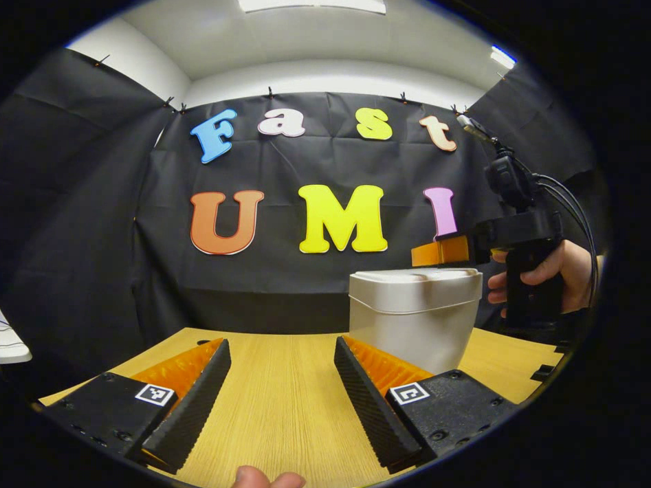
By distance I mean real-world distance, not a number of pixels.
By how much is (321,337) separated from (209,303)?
0.442 meters

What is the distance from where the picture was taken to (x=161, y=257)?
0.679 metres

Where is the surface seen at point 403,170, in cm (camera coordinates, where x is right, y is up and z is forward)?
(35.9, 36.3, 88.6)

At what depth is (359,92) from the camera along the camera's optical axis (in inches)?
38.04

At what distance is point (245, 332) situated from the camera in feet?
2.378

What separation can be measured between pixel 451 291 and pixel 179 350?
67.5cm

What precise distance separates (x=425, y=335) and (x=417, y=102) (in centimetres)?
137.1

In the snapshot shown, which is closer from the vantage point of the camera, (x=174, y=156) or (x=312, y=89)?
(x=174, y=156)

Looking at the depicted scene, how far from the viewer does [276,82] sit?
3.005 ft

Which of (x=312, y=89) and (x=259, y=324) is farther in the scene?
(x=312, y=89)

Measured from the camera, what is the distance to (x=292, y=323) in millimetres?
752

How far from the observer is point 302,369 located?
466mm

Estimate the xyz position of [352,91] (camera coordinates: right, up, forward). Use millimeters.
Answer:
(203, 974, 961)

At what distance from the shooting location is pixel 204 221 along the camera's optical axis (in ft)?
2.475

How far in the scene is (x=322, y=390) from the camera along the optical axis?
36.8cm

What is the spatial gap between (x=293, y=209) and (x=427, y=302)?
65.0 cm
